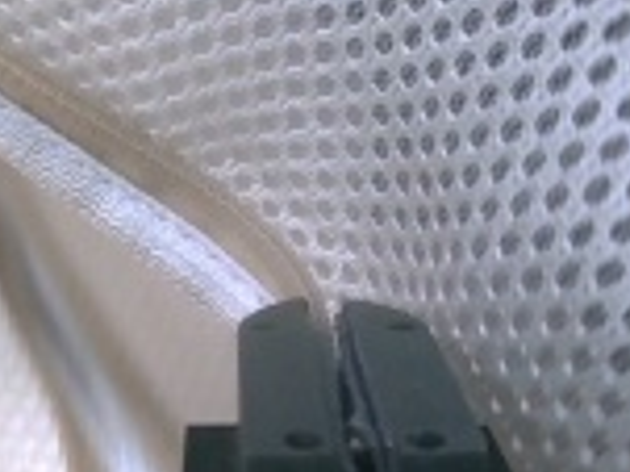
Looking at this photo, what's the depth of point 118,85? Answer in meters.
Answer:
Estimated at 0.158 m.
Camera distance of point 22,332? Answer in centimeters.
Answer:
16.8 cm from the camera.
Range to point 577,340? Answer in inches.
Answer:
3.6 in, roughly.
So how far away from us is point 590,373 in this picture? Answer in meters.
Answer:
Point 590,373 sits about 0.090 m away.
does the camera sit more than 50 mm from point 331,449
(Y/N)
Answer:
Y.
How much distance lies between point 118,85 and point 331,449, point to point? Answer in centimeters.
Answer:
That's roughly 9.9 cm.
